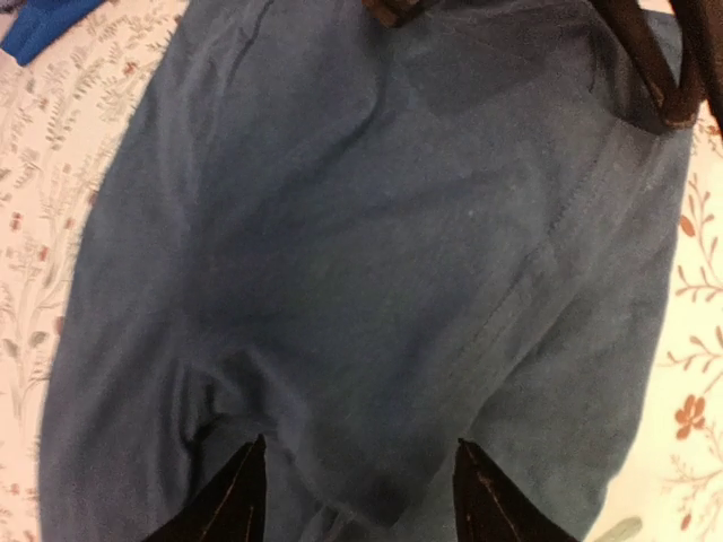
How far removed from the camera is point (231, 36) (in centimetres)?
17.9

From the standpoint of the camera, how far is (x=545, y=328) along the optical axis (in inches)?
4.75

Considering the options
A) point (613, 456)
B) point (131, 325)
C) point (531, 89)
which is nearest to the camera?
point (613, 456)

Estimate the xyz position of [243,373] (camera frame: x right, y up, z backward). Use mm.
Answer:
(-44, -41, -140)

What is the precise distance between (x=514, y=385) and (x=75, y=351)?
20.9 centimetres

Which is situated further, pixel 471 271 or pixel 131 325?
pixel 131 325

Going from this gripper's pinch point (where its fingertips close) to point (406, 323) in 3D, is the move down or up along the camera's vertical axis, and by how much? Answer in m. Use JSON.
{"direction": "up", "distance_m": 0.032}

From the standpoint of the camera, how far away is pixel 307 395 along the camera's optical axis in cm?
13.1

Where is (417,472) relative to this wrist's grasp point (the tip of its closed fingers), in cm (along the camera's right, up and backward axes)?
(2.0, -2.1, -2.7)

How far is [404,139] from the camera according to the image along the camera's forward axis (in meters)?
0.15

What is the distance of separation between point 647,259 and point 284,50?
0.619 feet

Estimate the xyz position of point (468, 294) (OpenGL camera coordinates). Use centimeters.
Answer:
(3.7, -1.0, -12.8)

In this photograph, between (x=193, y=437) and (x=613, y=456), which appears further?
(x=193, y=437)

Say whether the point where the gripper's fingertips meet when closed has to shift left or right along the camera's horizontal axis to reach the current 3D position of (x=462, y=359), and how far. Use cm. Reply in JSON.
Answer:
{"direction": "right", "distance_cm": 3.5}

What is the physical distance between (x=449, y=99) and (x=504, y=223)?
0.184ft

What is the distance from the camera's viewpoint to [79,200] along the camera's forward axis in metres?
0.19

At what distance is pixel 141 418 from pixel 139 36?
25.2 centimetres

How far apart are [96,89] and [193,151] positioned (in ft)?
0.45

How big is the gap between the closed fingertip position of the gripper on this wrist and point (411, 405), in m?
0.04

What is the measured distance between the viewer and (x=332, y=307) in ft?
0.46

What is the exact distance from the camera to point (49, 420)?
0.16 meters

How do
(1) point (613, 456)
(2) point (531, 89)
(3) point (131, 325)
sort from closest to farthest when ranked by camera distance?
(1) point (613, 456) < (2) point (531, 89) < (3) point (131, 325)

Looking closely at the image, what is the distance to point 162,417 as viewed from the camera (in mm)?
146

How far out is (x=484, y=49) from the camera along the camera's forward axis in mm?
144

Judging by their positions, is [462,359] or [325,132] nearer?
[462,359]

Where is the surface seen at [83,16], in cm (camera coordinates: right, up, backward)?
(-26.2, 23.8, -24.7)

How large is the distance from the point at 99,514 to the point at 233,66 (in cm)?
24.9
